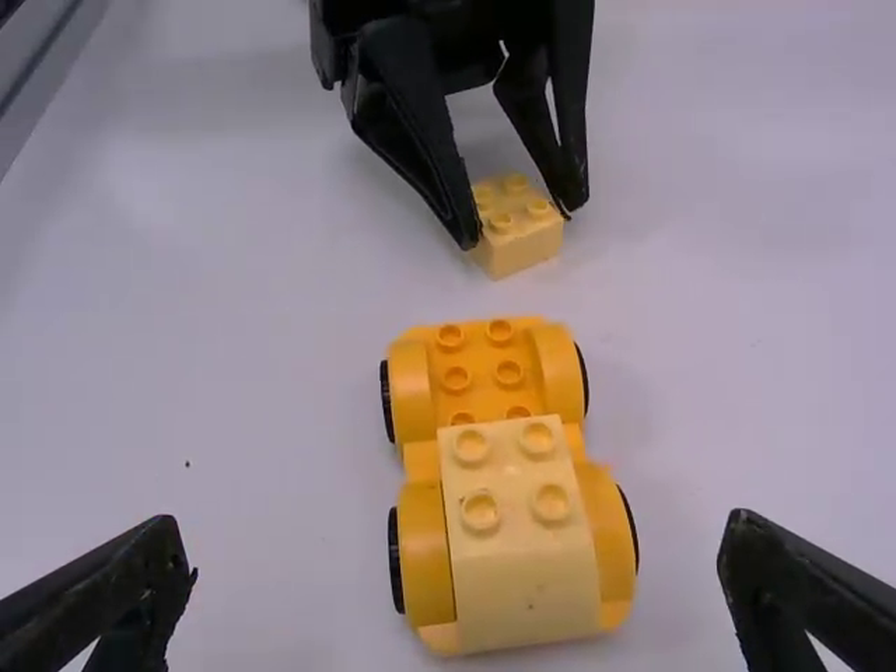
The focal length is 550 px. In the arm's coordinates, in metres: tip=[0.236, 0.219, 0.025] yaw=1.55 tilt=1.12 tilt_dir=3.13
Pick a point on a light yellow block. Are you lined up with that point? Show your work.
Light yellow block: pixel (525, 546)
Where the gripper would land, going straight down: (456, 589)
Gap right in the picture ≈ 0.015 m
Gap up in the picture ≈ 0.008 m
Picture right, in the arm's axes = (cos(yaw), sin(yaw)) = (cos(1.55), sin(1.55)) = (0.021, 1.000)
Picture up, in the arm's axes = (-sin(yaw), cos(yaw)) = (-1.000, 0.021)
Move = gap right · picture right + gap up · picture up = 0.015 · (0.021, 1.000) + 0.008 · (-1.000, 0.021) = (-0.008, 0.015) m
New position = tip + move = (0.236, 0.219) + (-0.008, 0.015) = (0.228, 0.234) m
Length of the move = √((-0.008)² + 0.015²) = 0.017 m
Lined up (within 0.02 m)? 0.017 < 0.02, so yes
